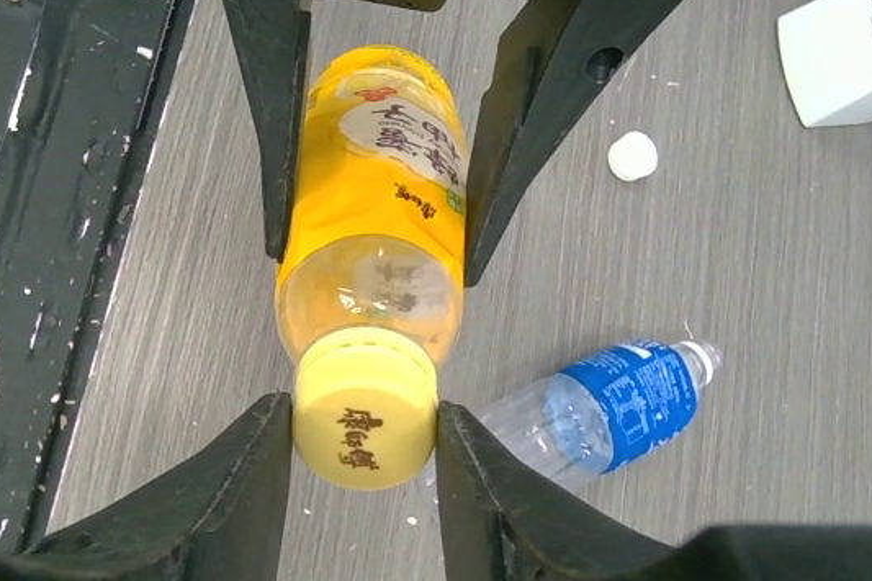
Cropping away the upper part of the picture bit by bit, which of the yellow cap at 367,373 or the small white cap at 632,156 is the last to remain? The yellow cap
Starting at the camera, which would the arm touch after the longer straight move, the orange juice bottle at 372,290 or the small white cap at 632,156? The small white cap
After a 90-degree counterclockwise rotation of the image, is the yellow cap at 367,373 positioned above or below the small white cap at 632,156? Below
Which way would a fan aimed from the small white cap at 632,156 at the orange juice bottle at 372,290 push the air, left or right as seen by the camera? Left
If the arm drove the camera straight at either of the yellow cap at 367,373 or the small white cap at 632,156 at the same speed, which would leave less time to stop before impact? The yellow cap
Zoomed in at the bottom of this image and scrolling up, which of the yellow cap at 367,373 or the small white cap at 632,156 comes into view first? The yellow cap
